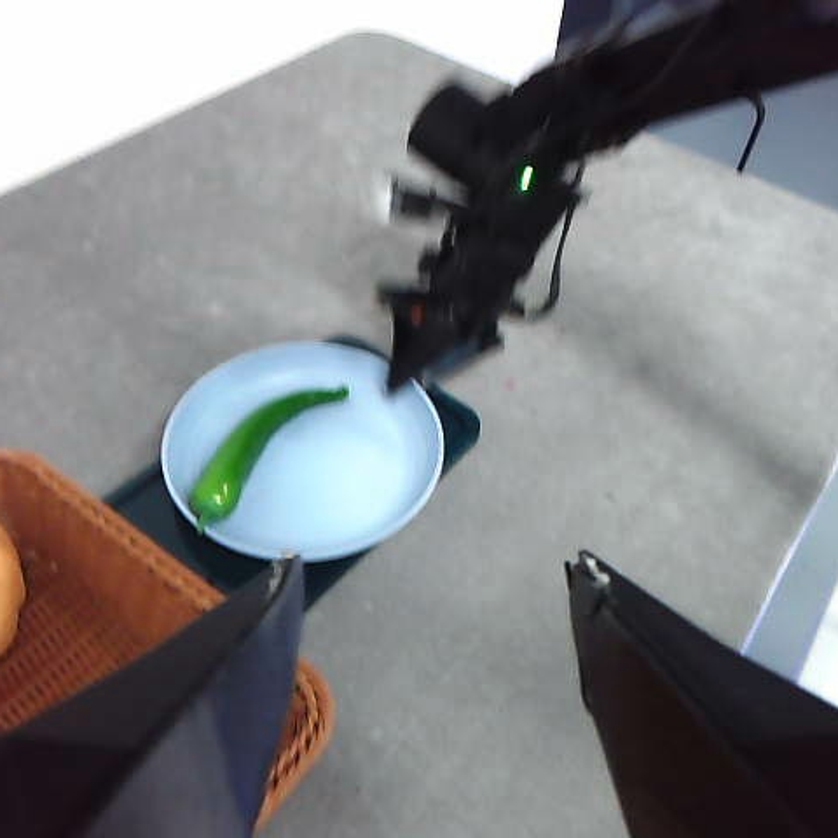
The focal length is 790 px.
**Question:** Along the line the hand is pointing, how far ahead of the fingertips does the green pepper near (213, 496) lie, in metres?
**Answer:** 0.38 metres ahead.

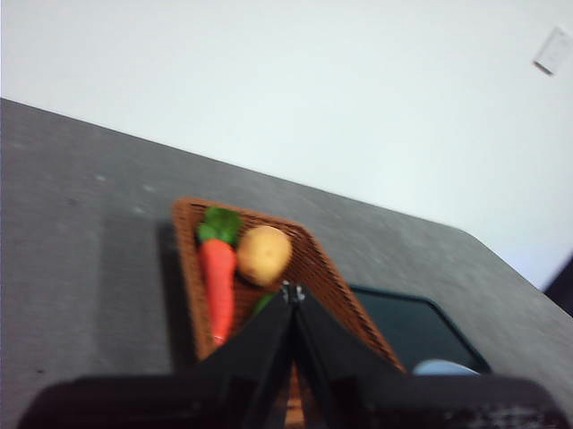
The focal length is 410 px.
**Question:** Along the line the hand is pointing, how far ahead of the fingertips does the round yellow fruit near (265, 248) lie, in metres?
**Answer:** 0.30 metres ahead.

